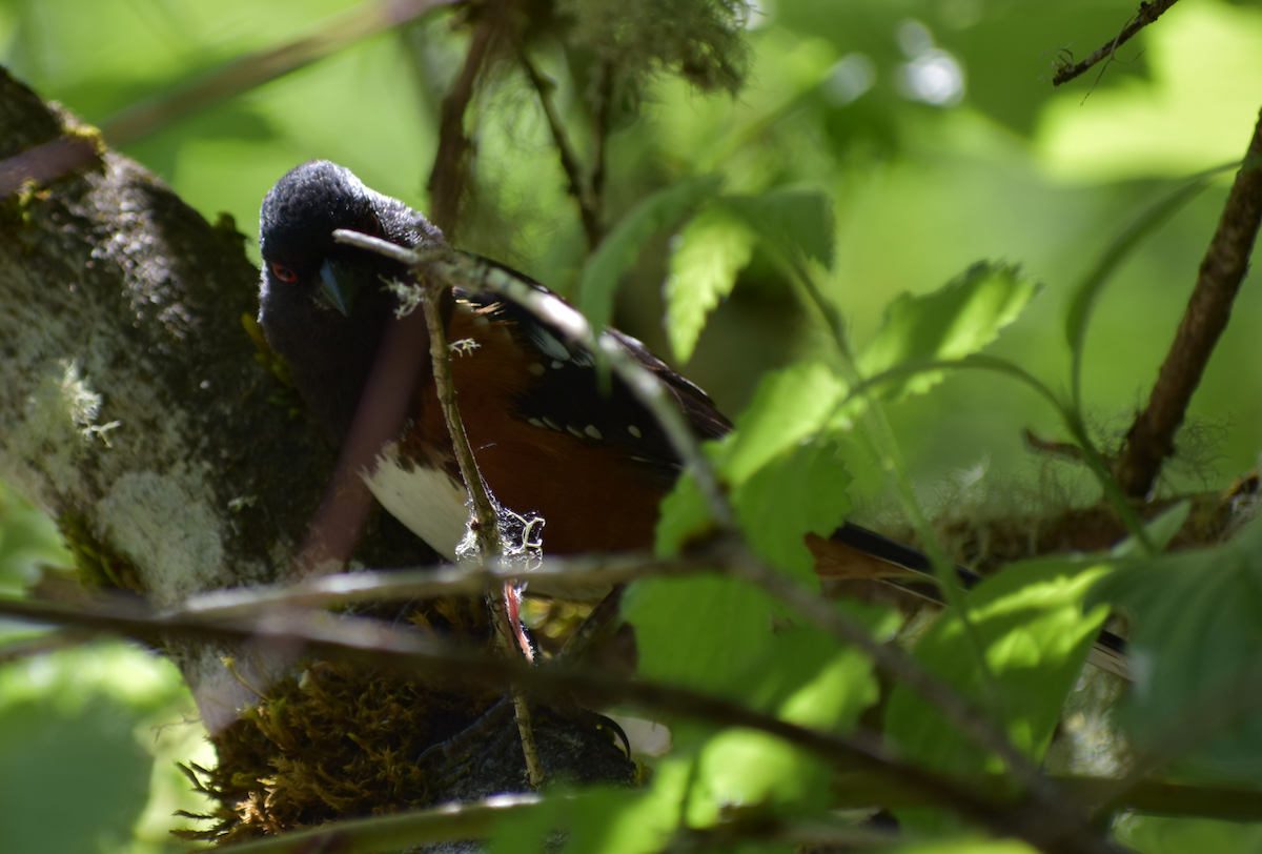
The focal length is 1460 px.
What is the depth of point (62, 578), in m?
0.284
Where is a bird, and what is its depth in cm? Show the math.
Position in the image: (499, 393)
Edge pixels: (259, 242), (1117, 671)
Span in the image = sqrt((1117 - 259)^2 + (671 - 242)^2) = 959 px
Actual span ≈ 18.5 cm
Distance from the camera = focal length * actual span / span in the image = 1460 * 18.5 / 959 = 28.2 cm
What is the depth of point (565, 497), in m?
0.282
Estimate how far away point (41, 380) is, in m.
0.257
